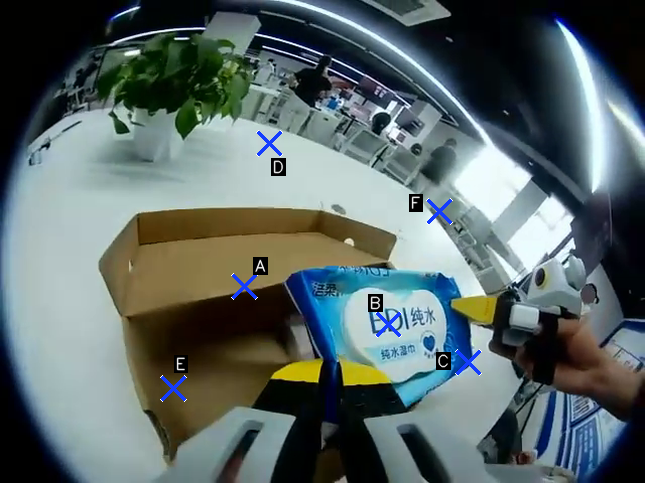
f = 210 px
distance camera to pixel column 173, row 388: 0.128 m
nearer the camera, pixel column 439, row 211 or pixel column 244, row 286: pixel column 244, row 286
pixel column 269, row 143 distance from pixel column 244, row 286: 0.645 m
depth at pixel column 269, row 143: 0.618 m
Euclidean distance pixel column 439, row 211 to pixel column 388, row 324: 4.863 m
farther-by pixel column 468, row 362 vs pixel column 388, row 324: 0.022 m
